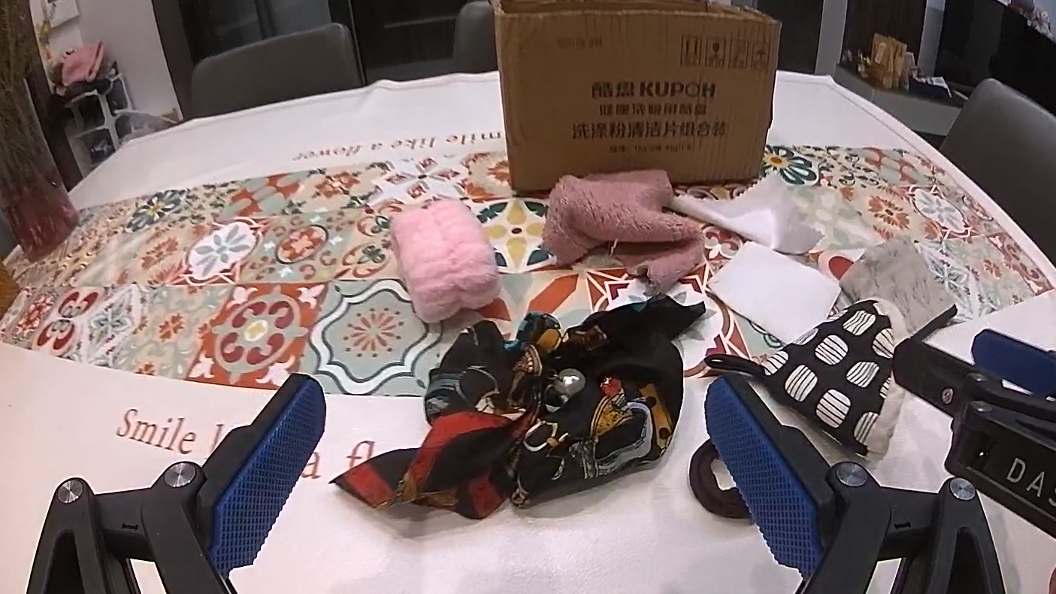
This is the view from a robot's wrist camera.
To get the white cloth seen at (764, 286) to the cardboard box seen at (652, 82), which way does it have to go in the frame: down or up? up
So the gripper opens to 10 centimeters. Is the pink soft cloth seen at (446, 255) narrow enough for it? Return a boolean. true
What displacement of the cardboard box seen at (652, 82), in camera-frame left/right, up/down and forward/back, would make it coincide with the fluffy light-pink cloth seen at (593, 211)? 5.5 centimeters left, 10.4 centimeters down, 3.2 centimeters back
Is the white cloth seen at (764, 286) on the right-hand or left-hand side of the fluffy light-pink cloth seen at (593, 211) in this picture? right
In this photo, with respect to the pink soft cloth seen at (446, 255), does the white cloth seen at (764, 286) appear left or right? right
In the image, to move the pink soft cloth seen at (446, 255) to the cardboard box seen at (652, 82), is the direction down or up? up
